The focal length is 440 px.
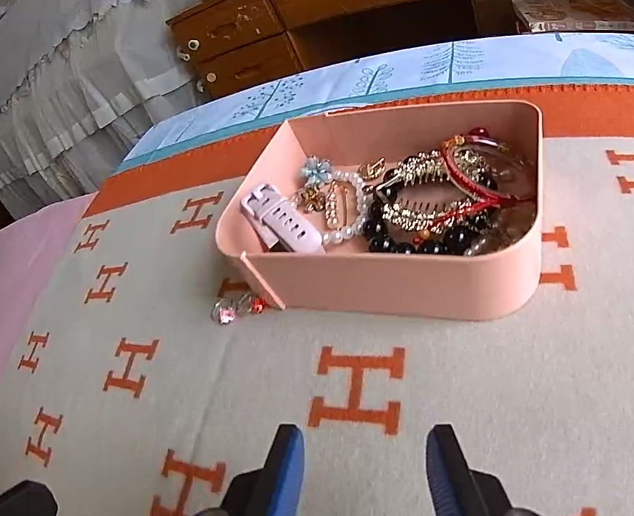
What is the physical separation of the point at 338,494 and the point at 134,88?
1388mm

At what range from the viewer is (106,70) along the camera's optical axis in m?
1.21

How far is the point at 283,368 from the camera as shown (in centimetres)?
22.7

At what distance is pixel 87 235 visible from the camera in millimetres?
463

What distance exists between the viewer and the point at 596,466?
132 mm

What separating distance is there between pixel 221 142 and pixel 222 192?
0.320ft

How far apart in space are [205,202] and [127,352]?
149 millimetres

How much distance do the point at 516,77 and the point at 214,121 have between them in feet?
1.14

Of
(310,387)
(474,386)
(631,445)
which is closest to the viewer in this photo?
(631,445)

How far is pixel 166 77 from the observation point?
128.6cm

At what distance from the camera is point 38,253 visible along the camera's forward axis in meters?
0.85

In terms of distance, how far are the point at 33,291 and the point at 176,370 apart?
69.3 cm

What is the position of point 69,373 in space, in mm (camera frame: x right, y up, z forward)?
(-207, -86, 310)

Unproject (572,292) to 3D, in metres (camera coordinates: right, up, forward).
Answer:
(0.124, -0.013, 0.186)

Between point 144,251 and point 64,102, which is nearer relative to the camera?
point 144,251

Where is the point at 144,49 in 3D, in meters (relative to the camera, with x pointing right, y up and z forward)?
(-0.556, 0.677, 1.208)

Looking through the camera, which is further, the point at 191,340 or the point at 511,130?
the point at 191,340

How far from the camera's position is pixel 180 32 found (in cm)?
114.8

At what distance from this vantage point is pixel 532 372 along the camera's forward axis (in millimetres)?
170

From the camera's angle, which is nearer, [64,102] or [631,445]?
[631,445]

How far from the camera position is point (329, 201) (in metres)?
0.29

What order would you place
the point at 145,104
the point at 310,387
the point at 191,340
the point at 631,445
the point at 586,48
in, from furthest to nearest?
the point at 145,104 > the point at 586,48 > the point at 191,340 > the point at 310,387 > the point at 631,445

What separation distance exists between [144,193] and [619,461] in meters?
0.47
